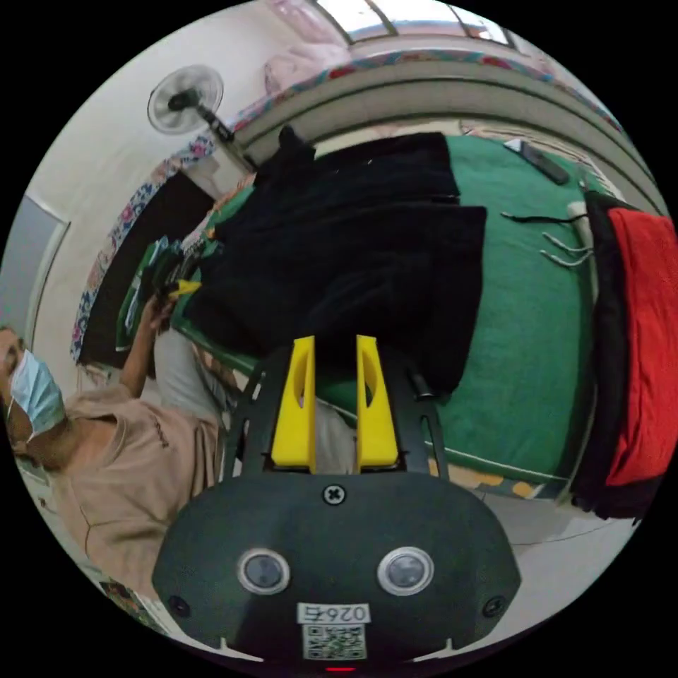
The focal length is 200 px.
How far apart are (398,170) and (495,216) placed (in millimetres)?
265

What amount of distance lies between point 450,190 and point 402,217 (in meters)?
0.144

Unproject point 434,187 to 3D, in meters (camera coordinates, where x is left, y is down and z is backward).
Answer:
(-0.205, -0.342, -0.324)

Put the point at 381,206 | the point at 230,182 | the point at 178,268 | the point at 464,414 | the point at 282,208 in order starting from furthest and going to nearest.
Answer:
the point at 230,182 → the point at 178,268 → the point at 282,208 → the point at 381,206 → the point at 464,414

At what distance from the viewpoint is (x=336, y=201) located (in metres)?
0.425

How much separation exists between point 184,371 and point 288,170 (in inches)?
32.49

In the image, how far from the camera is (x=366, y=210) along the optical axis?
0.371m

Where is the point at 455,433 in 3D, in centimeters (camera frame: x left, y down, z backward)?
(-15.9, 12.3, -23.3)

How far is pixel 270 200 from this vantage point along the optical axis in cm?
56.7

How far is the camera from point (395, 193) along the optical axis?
0.361m

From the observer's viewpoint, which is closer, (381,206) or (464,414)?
(464,414)

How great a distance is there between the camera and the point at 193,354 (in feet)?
2.204

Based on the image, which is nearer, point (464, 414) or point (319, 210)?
point (464, 414)

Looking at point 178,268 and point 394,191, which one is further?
point 178,268

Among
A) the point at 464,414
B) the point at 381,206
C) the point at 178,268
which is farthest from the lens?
the point at 178,268

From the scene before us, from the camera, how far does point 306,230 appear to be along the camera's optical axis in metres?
0.425

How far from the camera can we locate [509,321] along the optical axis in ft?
0.775

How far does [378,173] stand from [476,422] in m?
0.588

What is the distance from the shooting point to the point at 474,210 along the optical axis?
0.894ft

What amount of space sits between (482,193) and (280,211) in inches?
22.00

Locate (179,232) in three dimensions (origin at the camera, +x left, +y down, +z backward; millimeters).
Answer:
(1293, -901, -1124)

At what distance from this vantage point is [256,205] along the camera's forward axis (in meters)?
0.612

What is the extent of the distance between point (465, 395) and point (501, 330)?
0.371ft
